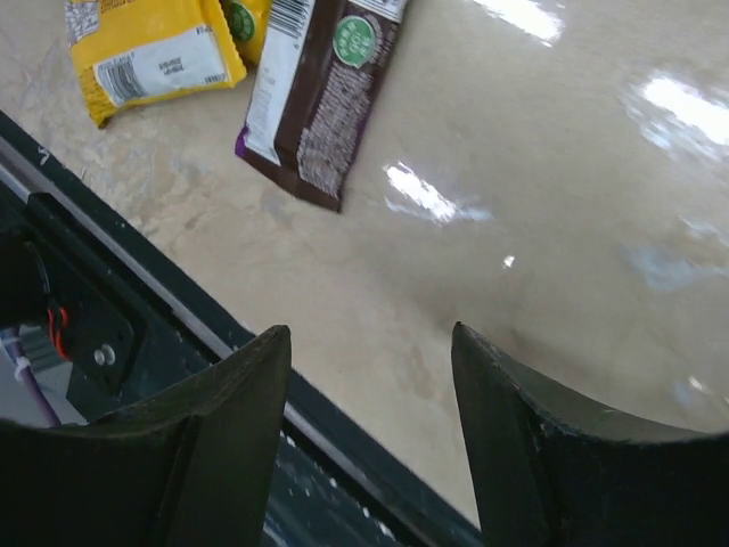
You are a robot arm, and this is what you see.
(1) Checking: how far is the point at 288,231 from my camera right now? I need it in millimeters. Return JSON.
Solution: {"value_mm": 218}
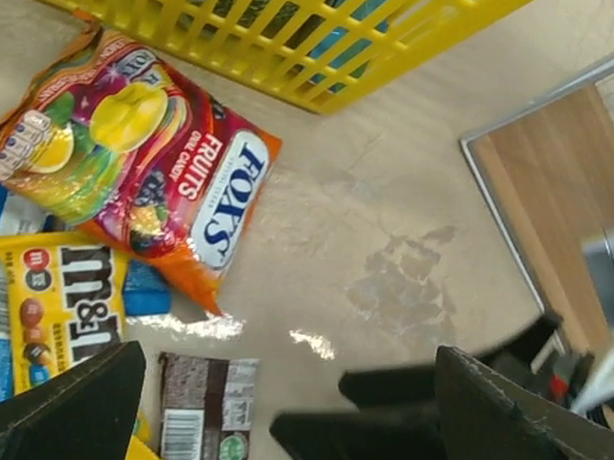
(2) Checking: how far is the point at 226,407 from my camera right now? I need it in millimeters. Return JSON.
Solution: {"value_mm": 315}
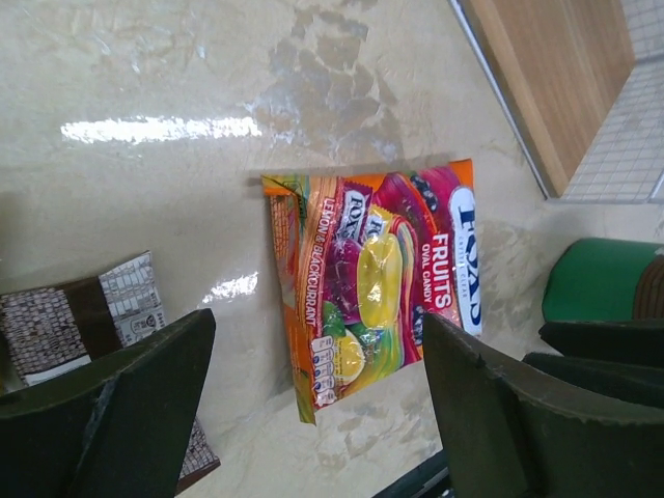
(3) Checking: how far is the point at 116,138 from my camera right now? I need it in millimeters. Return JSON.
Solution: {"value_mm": 170}
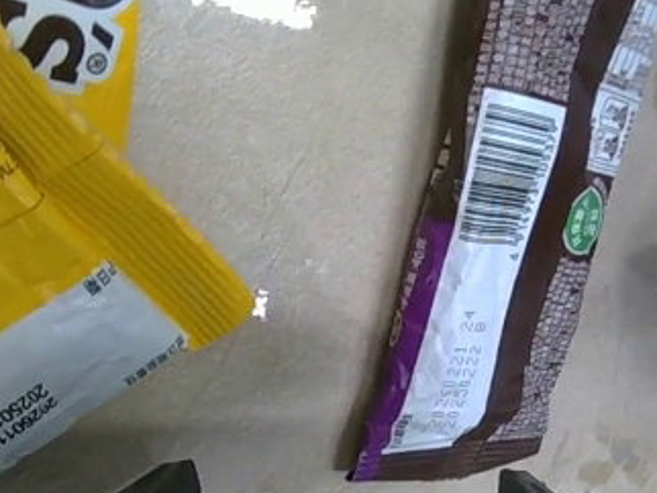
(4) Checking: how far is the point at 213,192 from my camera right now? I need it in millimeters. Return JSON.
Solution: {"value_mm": 150}
